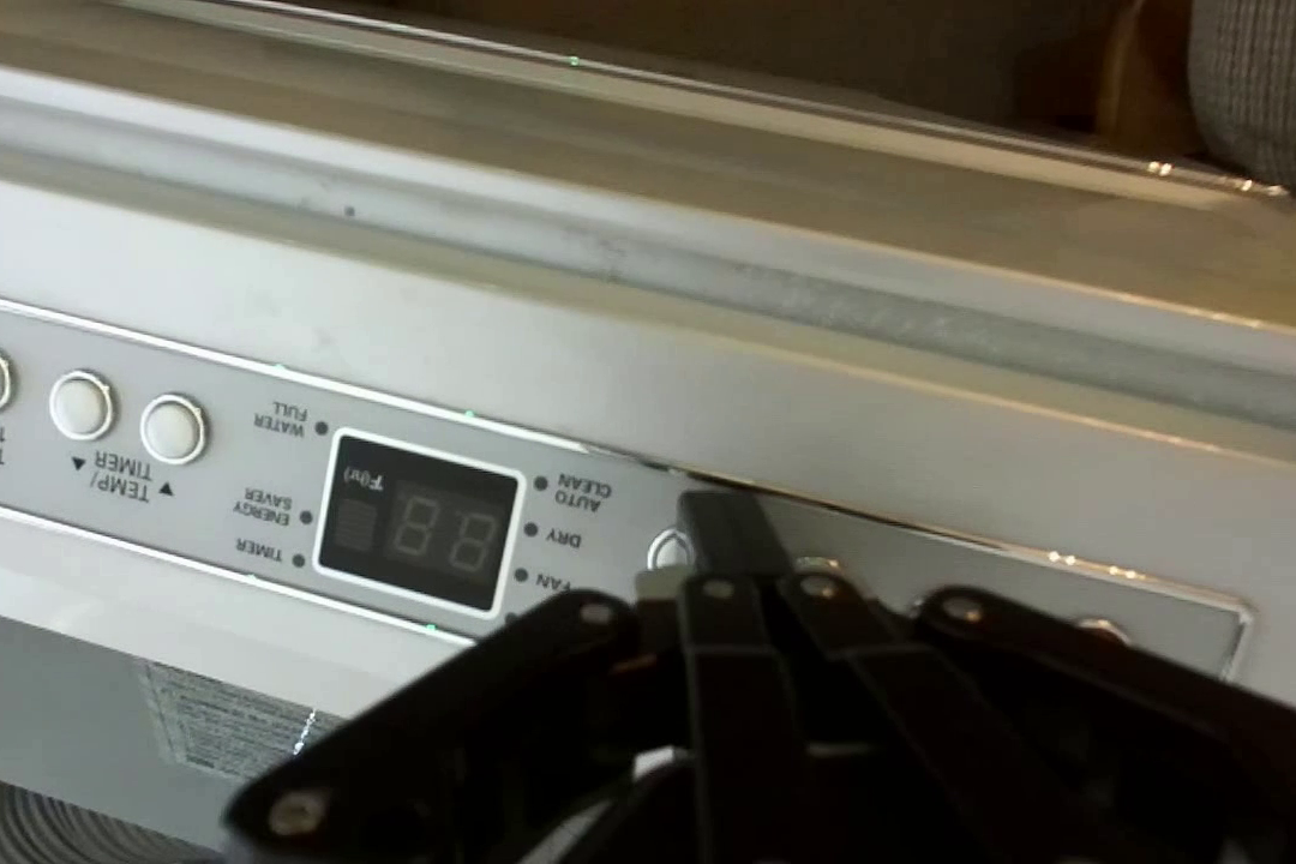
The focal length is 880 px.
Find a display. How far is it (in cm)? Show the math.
Location: (419, 508)
Opposite edges: (327, 500), (508, 545)
Size in the image = √((508 − 327)² + (545 − 500)²) = 187 px
Real size ≈ 4.1 cm
Distance from the camera = focal length × real size ÷ size in the image = 880 × 4.1 ÷ 187 = 19.3 cm
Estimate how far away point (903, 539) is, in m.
0.172
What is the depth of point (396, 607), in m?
0.191
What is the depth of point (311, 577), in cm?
19.3
